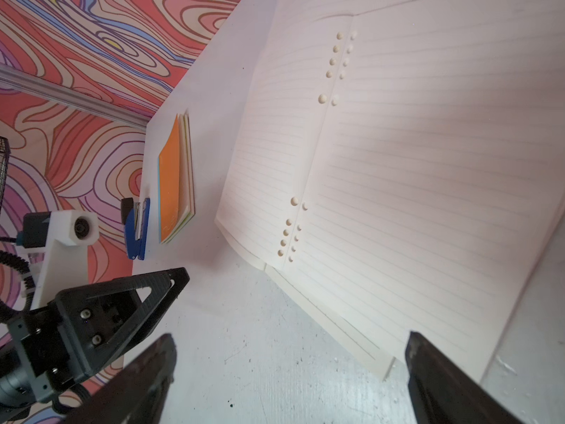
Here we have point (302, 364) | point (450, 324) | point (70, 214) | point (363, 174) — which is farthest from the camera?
point (70, 214)

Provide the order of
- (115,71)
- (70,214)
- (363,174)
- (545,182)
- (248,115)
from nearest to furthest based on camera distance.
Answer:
(545,182), (363,174), (70,214), (248,115), (115,71)

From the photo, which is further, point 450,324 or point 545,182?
point 450,324

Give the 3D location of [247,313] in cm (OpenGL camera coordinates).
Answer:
(-4.0, -11.1, -27.8)

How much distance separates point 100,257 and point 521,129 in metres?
0.902

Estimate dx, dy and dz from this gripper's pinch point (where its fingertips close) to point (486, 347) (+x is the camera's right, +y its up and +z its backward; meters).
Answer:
(0.104, -0.017, -0.026)

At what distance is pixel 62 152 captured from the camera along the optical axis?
69.1 centimetres

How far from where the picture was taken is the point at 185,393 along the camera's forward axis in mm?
372

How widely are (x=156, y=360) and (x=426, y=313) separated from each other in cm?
14.5

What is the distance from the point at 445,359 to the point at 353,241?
0.358 feet

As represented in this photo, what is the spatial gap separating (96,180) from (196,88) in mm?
466

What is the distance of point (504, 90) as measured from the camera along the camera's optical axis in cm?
12.5

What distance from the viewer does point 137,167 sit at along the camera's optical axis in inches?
31.58

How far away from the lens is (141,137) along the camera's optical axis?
818 mm

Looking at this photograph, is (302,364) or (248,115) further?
(248,115)

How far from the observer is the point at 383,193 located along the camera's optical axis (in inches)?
6.59

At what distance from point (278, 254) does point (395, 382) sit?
0.135 m

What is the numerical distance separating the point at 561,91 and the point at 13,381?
41.6cm

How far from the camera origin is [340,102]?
202 mm

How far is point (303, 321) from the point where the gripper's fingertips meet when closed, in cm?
12.8

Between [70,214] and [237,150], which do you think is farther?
[237,150]

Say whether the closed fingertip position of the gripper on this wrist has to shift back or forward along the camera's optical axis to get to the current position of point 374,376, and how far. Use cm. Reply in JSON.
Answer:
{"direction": "forward", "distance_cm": 6.8}

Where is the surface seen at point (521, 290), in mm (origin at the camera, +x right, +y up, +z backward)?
(121, -37, -113)

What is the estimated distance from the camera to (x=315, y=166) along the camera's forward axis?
215 mm

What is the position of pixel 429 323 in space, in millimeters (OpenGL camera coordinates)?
(90, -64, -141)

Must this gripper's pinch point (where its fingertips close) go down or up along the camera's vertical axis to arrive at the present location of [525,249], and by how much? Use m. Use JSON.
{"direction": "up", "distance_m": 0.033}

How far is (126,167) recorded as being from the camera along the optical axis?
783 millimetres
